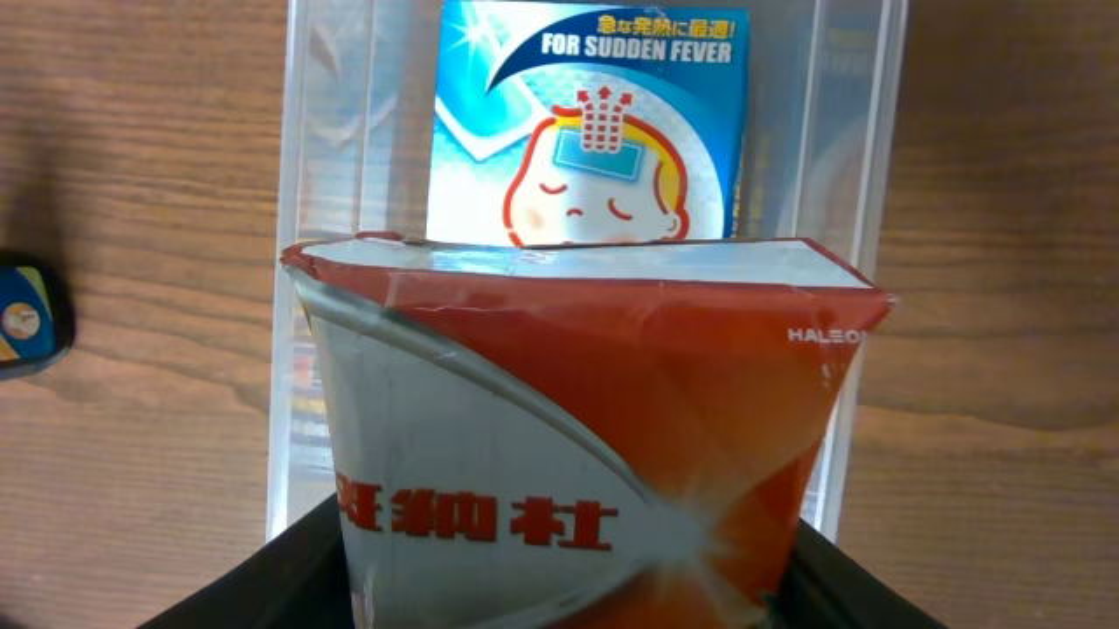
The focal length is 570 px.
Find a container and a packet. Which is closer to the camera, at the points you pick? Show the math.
Container: at (368, 130), depth ≈ 22.3 cm
Packet: at (581, 390), depth ≈ 6.1 cm
Comparison: 6.1 < 22.3
Closer: packet
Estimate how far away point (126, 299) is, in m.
0.236
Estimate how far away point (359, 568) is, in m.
0.068
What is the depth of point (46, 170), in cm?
23.3
